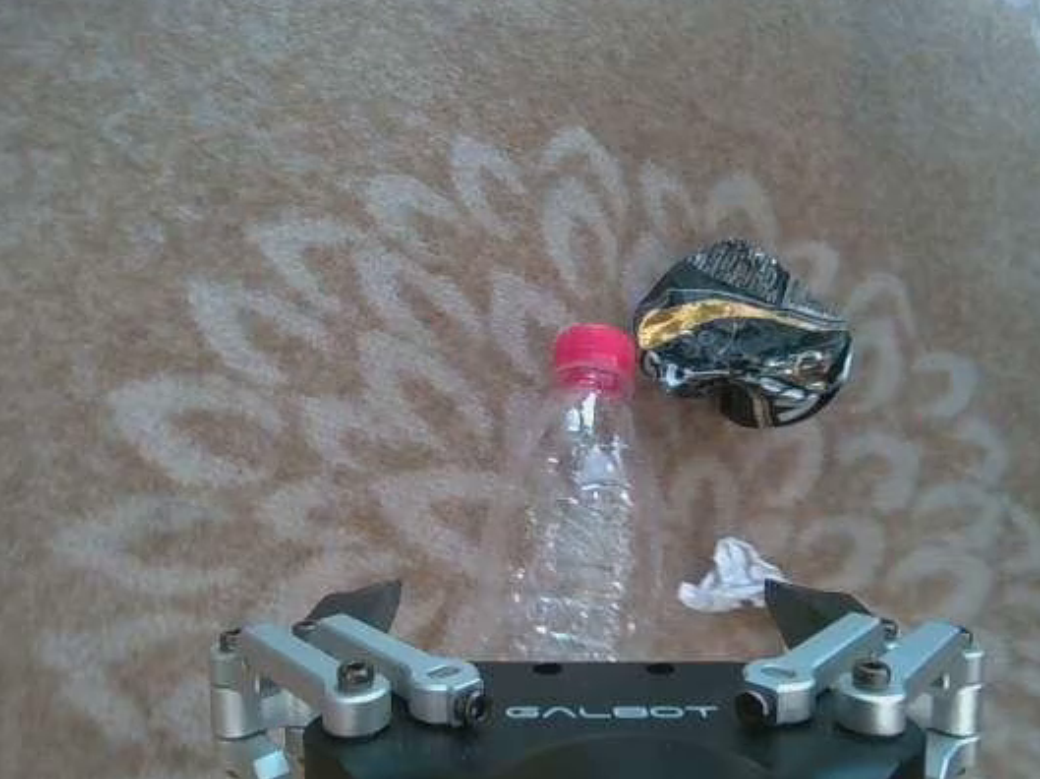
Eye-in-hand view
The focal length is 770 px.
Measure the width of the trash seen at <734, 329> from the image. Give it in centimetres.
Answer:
approximately 9.2 cm
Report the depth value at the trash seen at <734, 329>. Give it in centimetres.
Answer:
approximately 34.0 cm
